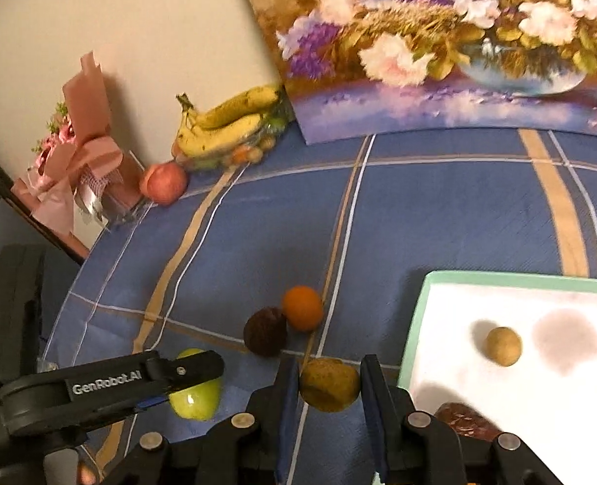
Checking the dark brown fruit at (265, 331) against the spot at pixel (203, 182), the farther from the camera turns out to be the spot at pixel (203, 182).
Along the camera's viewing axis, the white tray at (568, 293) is 14.4 cm out.
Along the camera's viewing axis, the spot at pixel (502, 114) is 27.9 cm out.
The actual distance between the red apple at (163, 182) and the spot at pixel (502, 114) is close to 51.7 cm.
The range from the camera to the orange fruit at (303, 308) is 22.0 cm.
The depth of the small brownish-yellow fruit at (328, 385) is 9.9 cm.
